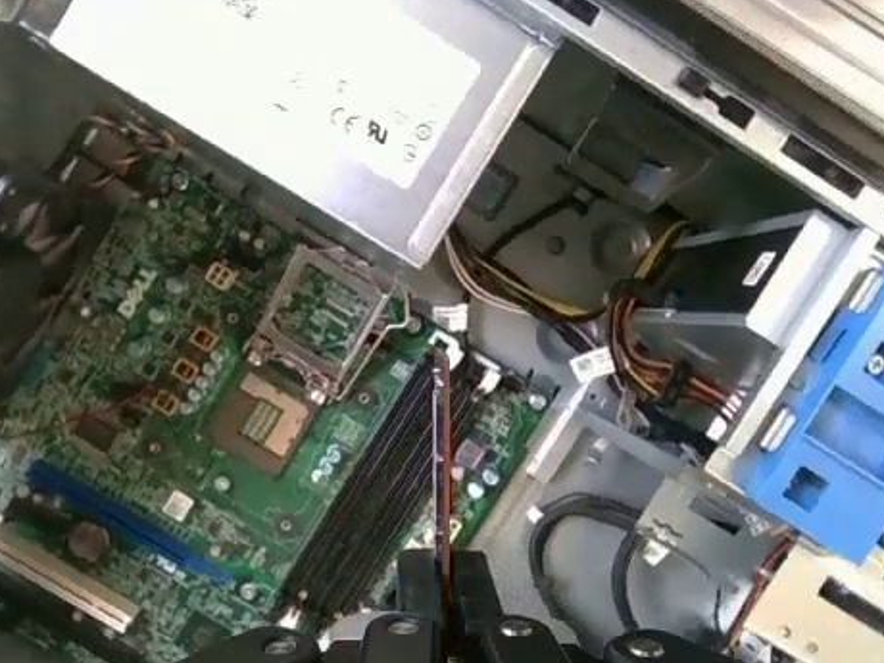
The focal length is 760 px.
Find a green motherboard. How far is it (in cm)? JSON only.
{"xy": [202, 446], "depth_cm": 37.5}
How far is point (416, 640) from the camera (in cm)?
11.5
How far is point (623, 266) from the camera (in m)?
0.382
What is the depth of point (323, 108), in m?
0.224
